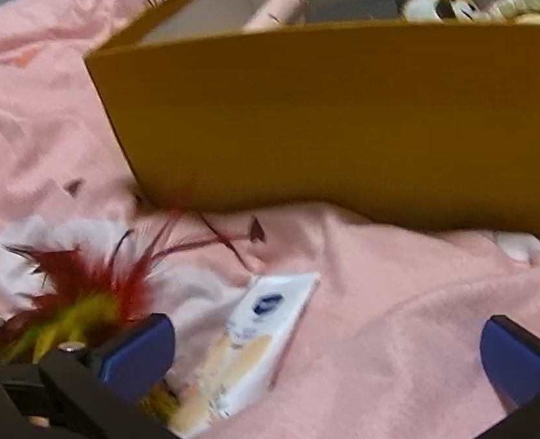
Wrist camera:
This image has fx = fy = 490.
- Estimate depth: the point at (97, 197). Roughly is fine.
- Depth: 30 cm.
- quick q: the point at (147, 98) farther from cam than the point at (381, 50)? (yes/no)
- yes
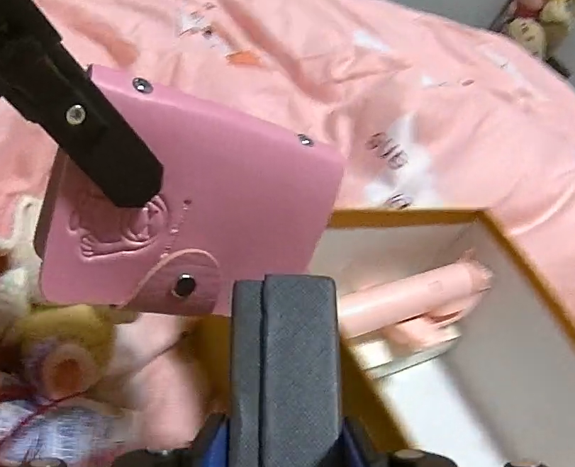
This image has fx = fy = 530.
- Estimate depth: the point at (147, 62). Roughly is fine.
- Depth: 36 cm.
- quick q: the point at (425, 318) farther from cam than the point at (264, 372)? (yes/no)
- yes
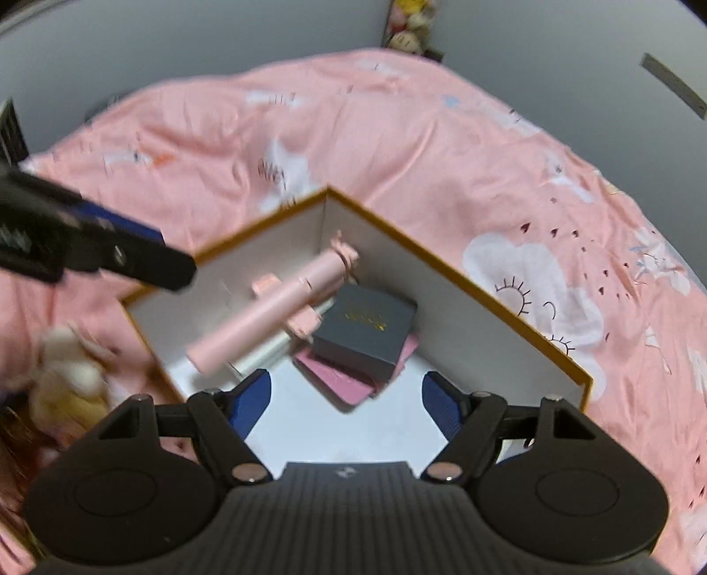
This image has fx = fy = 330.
- Estimate depth: the point at (100, 385). Roughly is fine.
- Depth: 20 cm.
- quick q: the point at (217, 70) farther from cam than the point at (530, 172)? (yes/no)
- yes
